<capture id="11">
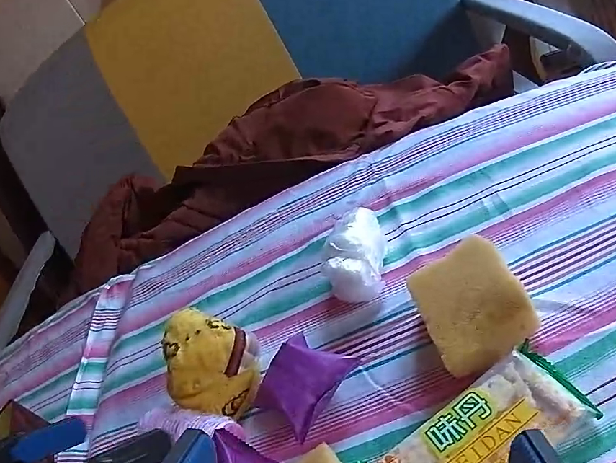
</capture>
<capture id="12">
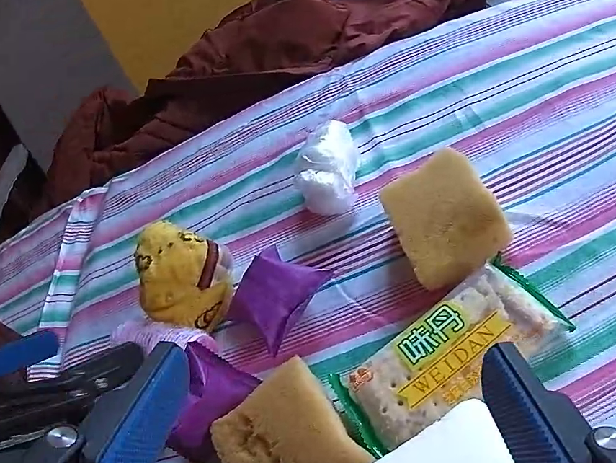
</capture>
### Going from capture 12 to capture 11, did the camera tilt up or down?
up

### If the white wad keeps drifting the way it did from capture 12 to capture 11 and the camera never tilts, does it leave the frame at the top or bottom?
bottom

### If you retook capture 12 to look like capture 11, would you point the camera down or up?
up

